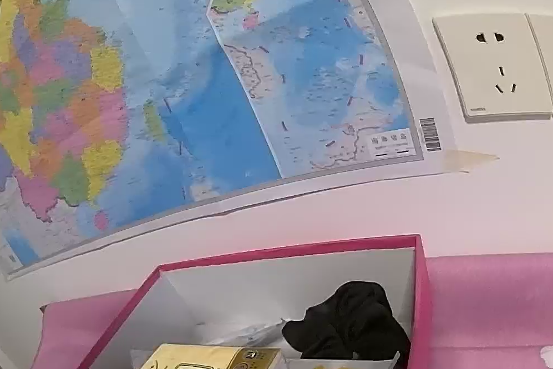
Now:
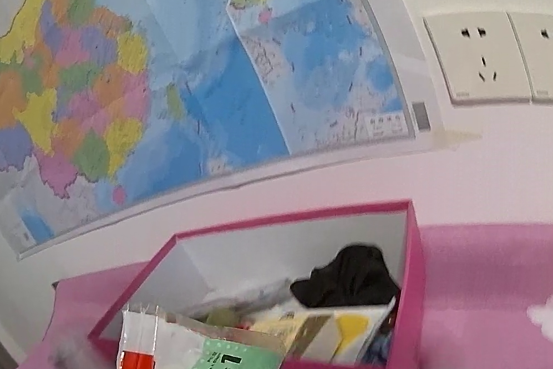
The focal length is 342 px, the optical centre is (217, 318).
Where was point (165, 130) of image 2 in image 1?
[144, 151]
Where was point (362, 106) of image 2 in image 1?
[363, 123]
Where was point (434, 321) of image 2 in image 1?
[441, 367]
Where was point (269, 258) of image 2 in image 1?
[261, 294]
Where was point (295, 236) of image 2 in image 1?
[289, 272]
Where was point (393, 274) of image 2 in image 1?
[397, 316]
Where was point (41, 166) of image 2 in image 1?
[22, 188]
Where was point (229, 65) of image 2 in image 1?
[212, 79]
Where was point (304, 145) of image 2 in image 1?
[298, 168]
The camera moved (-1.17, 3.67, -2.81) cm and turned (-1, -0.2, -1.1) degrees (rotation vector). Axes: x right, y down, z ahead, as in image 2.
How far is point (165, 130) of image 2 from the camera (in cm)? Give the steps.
In image 1: (144, 151)
Lens distortion: too large to triangulate
Depth by eye: about 36.7 cm
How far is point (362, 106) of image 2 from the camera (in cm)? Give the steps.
In image 1: (363, 123)
Lens distortion: too large to triangulate
Depth by eye: about 25.2 cm
